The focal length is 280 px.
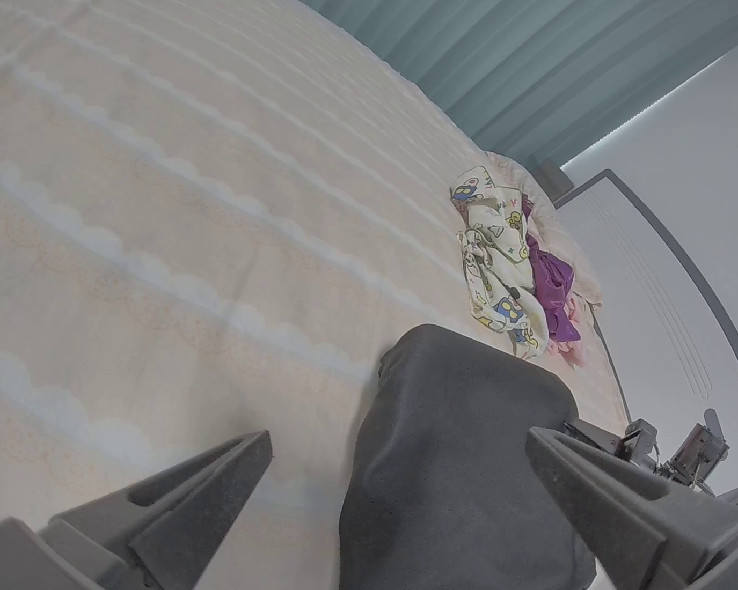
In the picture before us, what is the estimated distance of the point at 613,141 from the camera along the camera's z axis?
1.072 metres

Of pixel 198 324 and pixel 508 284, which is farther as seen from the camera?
pixel 508 284

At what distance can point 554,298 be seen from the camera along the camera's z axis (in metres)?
0.325

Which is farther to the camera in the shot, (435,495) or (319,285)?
(319,285)

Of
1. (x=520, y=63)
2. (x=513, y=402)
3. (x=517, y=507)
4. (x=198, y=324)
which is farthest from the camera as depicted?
(x=520, y=63)

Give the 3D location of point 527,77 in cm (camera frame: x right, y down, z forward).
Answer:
(77.3, -111.7, 105.2)

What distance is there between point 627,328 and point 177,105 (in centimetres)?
122.1

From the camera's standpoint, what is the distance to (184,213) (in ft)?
0.485

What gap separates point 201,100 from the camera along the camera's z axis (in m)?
0.197

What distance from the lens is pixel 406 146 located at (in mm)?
449

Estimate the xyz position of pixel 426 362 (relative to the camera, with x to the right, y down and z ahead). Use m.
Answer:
(0.035, 0.041, 0.165)

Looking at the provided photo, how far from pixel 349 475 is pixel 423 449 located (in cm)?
4.3

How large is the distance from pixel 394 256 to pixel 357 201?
6.6 cm

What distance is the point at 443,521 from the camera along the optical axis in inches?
4.84

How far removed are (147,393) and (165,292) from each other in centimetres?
5.0

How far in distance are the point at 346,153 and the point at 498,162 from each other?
1100mm

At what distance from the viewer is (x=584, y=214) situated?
1.059 metres

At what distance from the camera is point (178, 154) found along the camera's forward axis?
0.161 m

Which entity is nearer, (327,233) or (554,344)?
(327,233)

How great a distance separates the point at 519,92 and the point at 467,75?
0.297 m

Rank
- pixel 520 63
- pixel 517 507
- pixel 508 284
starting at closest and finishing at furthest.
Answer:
pixel 517 507, pixel 508 284, pixel 520 63

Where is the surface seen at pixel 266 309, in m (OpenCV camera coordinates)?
(-0.058, 0.008, 0.155)

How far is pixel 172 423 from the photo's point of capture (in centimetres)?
9.8
